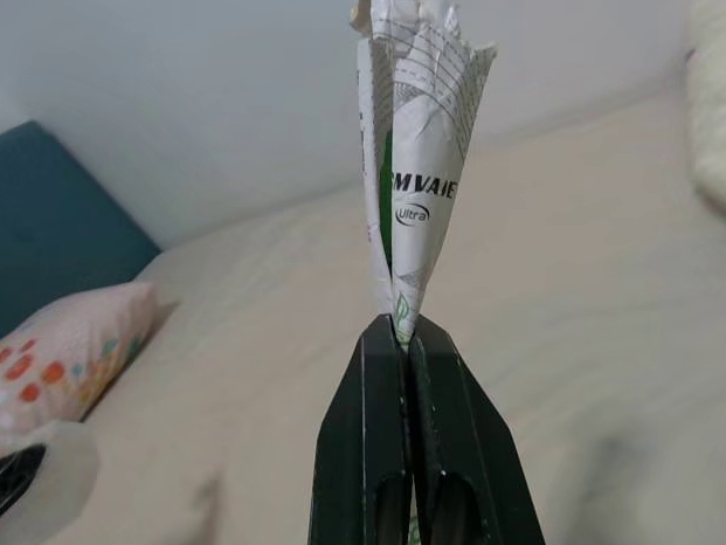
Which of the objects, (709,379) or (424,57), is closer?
(424,57)

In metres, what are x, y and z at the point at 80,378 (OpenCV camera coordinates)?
(-0.492, 0.184, 0.819)

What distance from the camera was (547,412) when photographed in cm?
40.1

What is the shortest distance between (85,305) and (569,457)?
87.8cm

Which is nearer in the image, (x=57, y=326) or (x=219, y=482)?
(x=219, y=482)

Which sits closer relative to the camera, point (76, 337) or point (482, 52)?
point (482, 52)

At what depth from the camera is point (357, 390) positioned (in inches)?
3.13

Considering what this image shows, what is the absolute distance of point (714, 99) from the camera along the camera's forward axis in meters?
0.530

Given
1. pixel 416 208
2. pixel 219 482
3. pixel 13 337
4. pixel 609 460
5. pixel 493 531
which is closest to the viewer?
pixel 493 531

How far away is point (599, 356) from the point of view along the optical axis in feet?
1.369

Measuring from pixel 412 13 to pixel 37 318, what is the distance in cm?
101.6

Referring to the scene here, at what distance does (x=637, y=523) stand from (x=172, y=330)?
2.671 feet

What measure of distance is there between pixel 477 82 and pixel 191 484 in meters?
0.597

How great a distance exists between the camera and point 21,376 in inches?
30.37

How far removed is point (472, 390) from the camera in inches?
3.13

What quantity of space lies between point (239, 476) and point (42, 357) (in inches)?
19.12

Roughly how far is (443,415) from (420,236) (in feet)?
0.126

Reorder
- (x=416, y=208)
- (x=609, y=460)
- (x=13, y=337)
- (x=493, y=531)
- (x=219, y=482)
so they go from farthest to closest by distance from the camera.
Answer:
1. (x=13, y=337)
2. (x=219, y=482)
3. (x=609, y=460)
4. (x=416, y=208)
5. (x=493, y=531)

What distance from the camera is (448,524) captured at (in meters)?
0.070

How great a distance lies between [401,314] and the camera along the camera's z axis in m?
0.097

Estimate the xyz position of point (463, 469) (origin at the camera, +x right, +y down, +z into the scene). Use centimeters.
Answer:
(1.4, 2.7, 6.6)

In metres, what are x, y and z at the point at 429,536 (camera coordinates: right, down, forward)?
(0.010, 0.040, 0.071)

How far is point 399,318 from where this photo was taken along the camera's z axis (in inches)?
3.81
